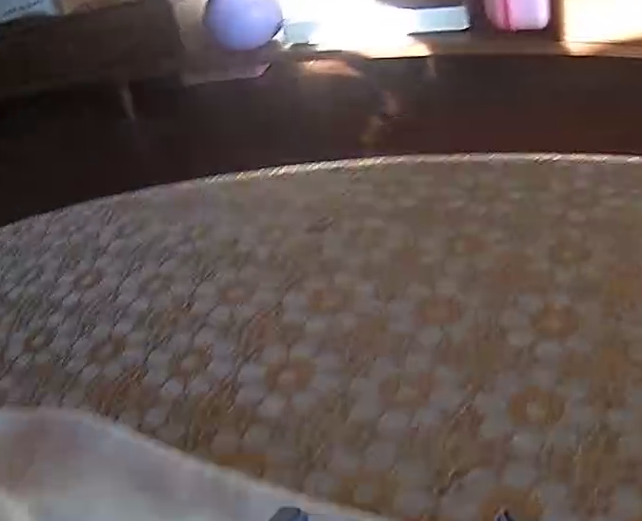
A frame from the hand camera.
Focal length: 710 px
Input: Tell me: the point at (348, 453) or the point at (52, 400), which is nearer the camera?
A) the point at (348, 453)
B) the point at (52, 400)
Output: A
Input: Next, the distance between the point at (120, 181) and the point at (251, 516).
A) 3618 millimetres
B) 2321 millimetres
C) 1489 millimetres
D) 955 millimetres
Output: C
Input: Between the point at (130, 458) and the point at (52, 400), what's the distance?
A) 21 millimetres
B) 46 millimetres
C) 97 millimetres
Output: C
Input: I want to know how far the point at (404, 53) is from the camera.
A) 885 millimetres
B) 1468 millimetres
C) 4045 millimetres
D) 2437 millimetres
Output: B
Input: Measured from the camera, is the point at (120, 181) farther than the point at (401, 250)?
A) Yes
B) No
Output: A
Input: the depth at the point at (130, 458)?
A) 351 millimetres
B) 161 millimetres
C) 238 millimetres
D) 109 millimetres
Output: C
